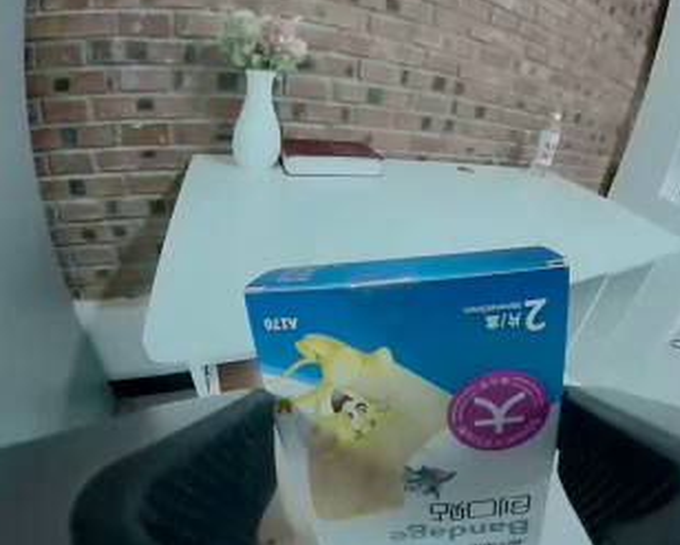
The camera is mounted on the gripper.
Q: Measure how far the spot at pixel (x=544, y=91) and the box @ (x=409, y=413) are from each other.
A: 137.4 centimetres
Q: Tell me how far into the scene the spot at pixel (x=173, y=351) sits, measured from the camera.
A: 32.8 centimetres
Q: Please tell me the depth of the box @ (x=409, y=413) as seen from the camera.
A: 8.0 centimetres
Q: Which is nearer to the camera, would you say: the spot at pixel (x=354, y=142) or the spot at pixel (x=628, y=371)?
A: The spot at pixel (x=354, y=142)
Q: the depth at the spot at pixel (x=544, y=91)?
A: 98.8 centimetres
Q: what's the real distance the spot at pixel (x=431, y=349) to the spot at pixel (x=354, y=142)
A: 88.8 centimetres
